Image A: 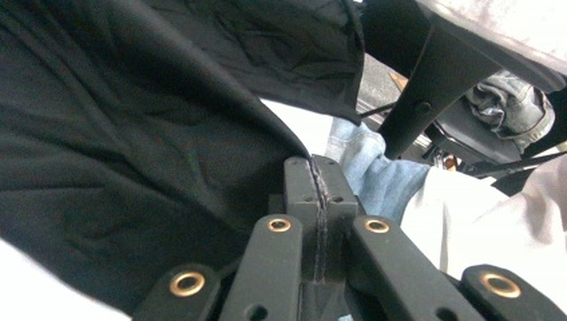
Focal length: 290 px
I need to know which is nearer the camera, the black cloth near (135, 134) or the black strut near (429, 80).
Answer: the black cloth
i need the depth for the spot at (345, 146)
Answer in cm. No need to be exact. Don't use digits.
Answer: thirty-two centimetres
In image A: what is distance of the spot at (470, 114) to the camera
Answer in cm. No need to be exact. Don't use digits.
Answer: ninety centimetres
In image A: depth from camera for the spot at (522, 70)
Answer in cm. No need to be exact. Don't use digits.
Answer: thirty-eight centimetres
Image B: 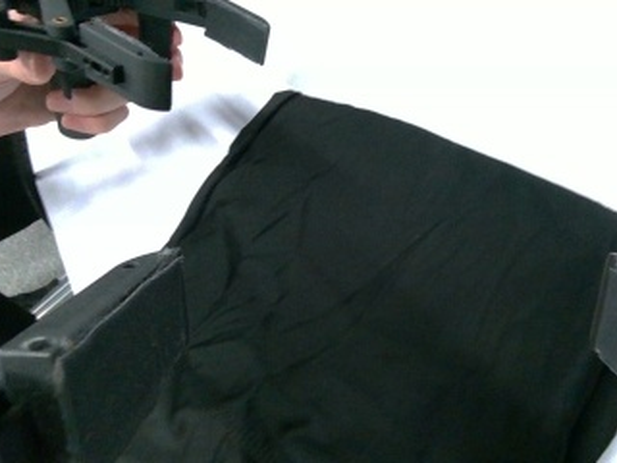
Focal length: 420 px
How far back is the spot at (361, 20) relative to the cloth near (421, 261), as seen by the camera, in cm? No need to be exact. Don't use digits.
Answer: twelve centimetres
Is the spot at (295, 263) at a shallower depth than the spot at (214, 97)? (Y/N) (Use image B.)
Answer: Y
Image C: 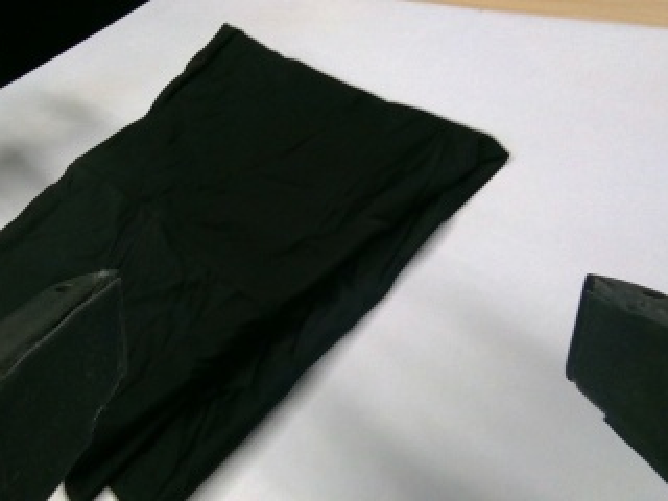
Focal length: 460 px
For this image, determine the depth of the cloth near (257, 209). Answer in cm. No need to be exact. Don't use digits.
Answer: twenty-five centimetres
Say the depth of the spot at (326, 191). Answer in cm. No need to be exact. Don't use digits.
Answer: twenty-four centimetres
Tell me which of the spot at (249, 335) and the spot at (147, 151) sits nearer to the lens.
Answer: the spot at (249, 335)
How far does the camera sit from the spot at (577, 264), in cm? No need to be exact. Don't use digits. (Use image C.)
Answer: nineteen centimetres
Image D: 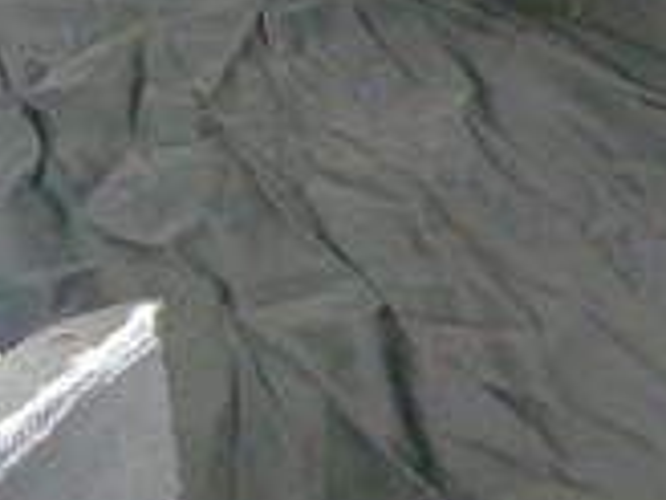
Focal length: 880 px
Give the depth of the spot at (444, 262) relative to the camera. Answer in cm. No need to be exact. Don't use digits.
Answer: twenty-two centimetres
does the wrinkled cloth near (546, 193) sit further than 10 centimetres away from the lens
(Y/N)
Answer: Y
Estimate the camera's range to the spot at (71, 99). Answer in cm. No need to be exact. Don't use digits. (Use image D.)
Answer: twenty-seven centimetres
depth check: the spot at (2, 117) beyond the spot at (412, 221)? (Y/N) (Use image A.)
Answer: N
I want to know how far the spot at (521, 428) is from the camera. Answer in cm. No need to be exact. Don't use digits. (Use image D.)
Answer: eighteen centimetres
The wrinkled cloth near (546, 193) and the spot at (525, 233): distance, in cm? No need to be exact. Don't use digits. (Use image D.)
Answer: two centimetres
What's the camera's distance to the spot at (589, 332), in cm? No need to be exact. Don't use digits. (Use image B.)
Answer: fourteen centimetres
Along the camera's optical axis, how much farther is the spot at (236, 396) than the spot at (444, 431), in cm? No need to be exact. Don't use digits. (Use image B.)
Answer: four centimetres
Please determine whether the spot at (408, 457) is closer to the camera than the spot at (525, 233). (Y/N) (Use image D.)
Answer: Y
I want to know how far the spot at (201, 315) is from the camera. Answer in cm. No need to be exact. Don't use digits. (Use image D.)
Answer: twenty-one centimetres
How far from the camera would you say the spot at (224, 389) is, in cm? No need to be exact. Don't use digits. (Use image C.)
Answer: eighteen centimetres
